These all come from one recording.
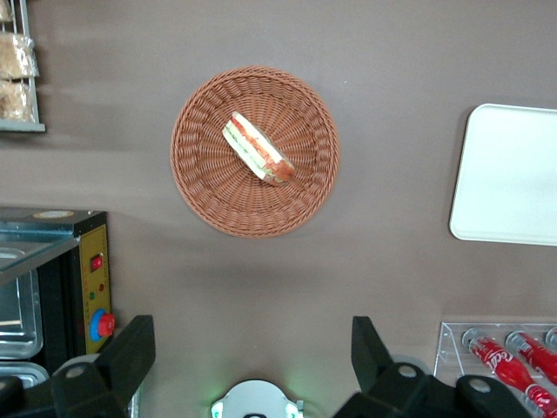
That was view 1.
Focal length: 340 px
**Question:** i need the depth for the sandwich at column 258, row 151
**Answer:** 53.4 cm

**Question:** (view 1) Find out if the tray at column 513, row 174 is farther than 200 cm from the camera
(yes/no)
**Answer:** no

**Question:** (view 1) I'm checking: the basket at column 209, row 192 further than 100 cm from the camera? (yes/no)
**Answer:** no

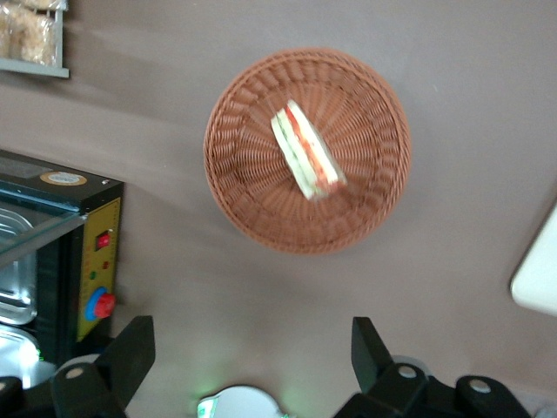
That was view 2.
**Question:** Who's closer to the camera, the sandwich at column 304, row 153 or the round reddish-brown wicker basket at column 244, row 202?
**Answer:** the sandwich

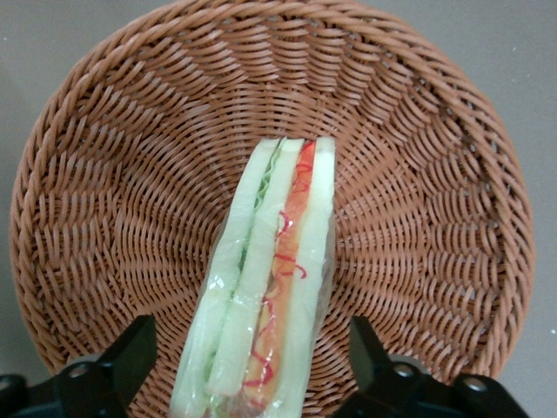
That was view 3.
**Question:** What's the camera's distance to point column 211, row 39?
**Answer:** 18.1 cm

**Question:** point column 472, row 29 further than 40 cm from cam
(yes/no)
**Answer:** no

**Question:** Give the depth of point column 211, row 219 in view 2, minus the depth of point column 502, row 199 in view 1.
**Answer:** -9.3 cm

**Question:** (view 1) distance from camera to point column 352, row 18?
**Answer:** 59.7 cm

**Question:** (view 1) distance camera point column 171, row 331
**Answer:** 70.2 cm

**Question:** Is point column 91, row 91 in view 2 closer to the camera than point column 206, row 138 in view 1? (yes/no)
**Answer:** yes

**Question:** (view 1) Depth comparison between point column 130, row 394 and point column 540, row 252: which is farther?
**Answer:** point column 540, row 252

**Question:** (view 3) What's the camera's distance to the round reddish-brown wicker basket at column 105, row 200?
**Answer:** 22.9 cm

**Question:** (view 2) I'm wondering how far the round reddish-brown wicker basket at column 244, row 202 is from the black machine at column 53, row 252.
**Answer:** 27.7 cm

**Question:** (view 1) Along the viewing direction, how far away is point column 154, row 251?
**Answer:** 66.7 cm

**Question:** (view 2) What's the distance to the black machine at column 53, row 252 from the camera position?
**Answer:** 46.3 cm

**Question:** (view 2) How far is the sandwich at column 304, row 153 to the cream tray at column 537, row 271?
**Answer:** 44.6 cm

